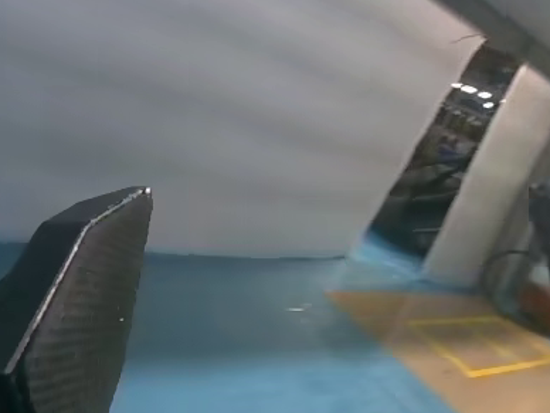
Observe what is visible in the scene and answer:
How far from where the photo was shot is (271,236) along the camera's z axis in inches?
31.81

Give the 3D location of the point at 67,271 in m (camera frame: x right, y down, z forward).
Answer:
(-0.026, 0.008, 0.070)

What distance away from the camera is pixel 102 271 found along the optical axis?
0.267 ft

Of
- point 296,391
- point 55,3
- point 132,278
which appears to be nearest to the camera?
point 132,278

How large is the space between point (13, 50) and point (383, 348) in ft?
1.755

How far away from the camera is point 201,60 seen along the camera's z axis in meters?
0.576

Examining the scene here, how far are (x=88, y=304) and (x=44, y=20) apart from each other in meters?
0.459

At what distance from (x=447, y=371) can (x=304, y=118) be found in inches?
14.48

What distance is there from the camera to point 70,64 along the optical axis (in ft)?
1.630

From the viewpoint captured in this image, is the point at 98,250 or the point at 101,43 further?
the point at 101,43

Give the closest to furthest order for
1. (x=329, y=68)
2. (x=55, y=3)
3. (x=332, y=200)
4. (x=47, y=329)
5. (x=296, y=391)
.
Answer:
(x=47, y=329), (x=55, y=3), (x=296, y=391), (x=329, y=68), (x=332, y=200)

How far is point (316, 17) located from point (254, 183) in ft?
0.735

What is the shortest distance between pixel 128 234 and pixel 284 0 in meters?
0.553

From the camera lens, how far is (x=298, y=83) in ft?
2.210

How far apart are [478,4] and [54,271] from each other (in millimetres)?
686

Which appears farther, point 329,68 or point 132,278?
point 329,68

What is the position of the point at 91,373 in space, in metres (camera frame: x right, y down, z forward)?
(-0.025, 0.022, 0.077)

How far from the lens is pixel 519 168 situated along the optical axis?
102.0cm

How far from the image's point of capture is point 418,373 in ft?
2.242

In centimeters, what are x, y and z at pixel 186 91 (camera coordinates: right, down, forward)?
(-9.4, -12.2, 58.5)

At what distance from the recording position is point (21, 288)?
6.8cm

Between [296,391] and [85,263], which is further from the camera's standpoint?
[296,391]

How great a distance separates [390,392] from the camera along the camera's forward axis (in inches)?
23.90
